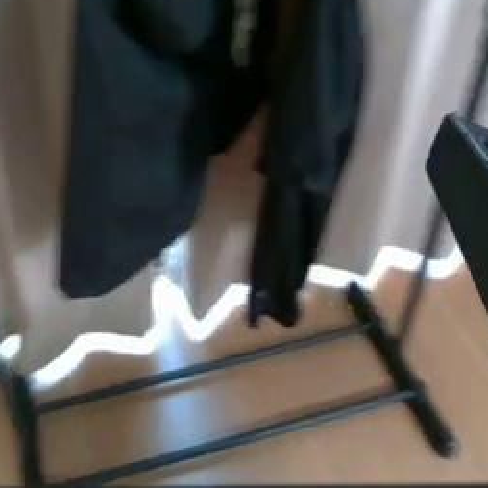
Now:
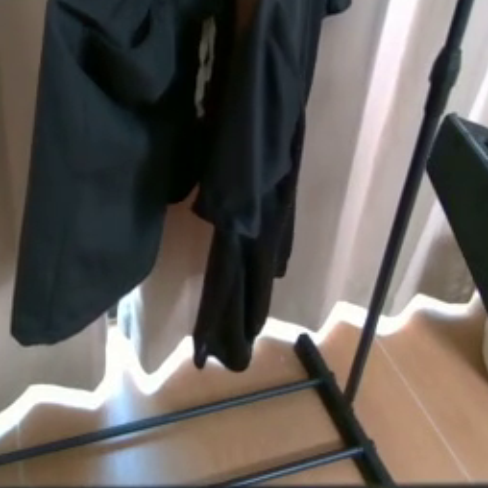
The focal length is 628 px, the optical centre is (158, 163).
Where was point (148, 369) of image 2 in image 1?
[198, 316]
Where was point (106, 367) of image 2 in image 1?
[155, 315]
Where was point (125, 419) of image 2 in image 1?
[176, 365]
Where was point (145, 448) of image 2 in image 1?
[195, 393]
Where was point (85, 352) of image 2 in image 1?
[133, 301]
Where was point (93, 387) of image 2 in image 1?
[142, 333]
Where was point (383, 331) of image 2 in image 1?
[434, 274]
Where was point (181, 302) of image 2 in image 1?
[226, 248]
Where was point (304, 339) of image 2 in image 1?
[353, 285]
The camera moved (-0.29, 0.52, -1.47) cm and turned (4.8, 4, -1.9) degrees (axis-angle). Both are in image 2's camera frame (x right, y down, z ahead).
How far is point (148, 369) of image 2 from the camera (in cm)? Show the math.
Same point in image 1: (198, 316)
Lens distortion: small
Corrected for the turn = (198, 316) rotated by (-4.8, -4, 1.9) degrees = (148, 373)
Disparity in y = 373 - 369 = 4 px, too small to triangulate
Depth by eye ≈ 140.3 cm
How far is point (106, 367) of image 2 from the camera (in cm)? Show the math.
Same point in image 1: (155, 315)
Lens distortion: small
Corrected for the turn = (155, 315) rotated by (-4.8, -4, 1.9) degrees = (104, 372)
Disparity in y = 372 - 367 = 5 px, too small to triangulate
Depth by eye ≈ 136.5 cm
